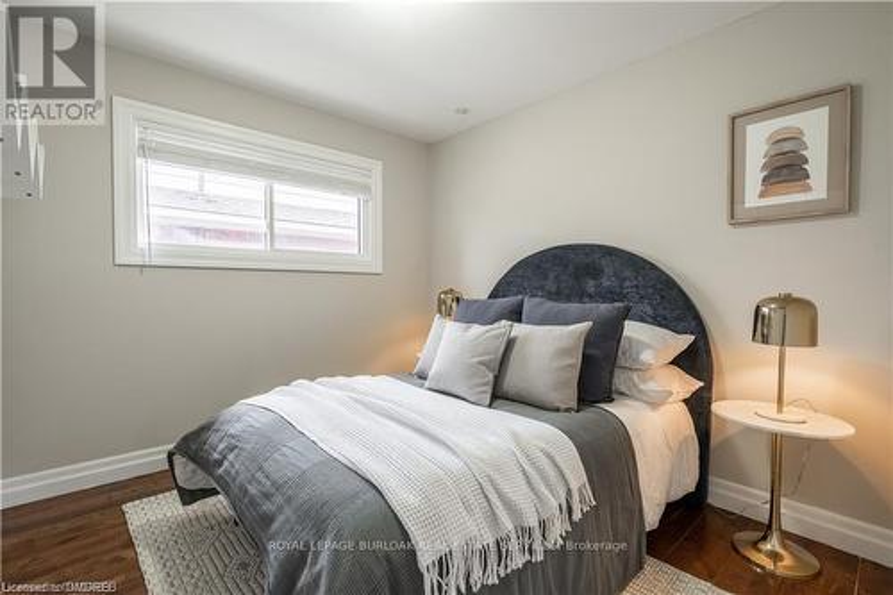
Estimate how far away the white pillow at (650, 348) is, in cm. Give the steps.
Edge pixels: (623, 325), (693, 341)
Actual size ≈ 35.8 cm
Size in pixels = √((693 - 623)² + (341 - 325)²) = 72 px
Focal length ≈ 410 px
Depth = focal length × actual size / size in pixels = 410 × 35.8 / 72 = 203.9 cm
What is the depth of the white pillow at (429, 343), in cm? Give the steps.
Edge pixels: (441, 315), (418, 378)
Actual size ≈ 39.8 cm
Size in pixels = √((441 - 418)² + (378 - 315)²) = 67 px
Depth = focal length × actual size / size in pixels = 410 × 39.8 / 67 = 243.6 cm
